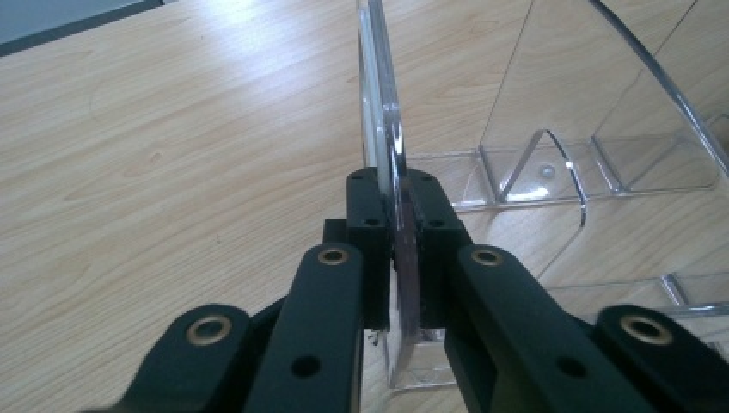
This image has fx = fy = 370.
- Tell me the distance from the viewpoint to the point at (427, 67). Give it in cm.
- 30.7 cm
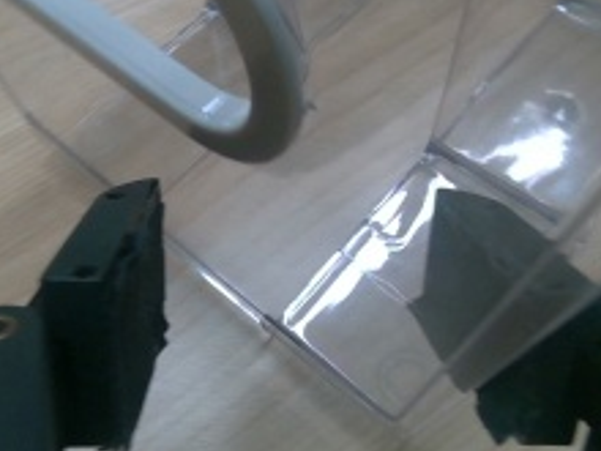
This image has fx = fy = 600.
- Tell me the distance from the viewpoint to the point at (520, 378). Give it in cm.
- 8.4 cm
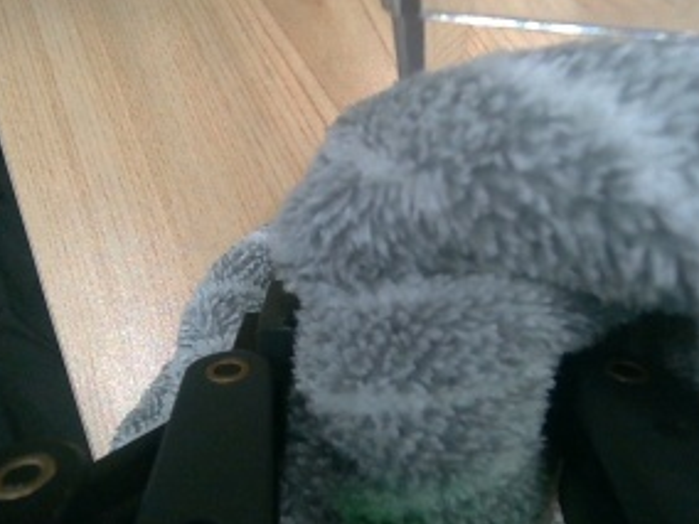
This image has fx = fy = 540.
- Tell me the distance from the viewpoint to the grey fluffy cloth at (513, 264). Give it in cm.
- 6.9 cm
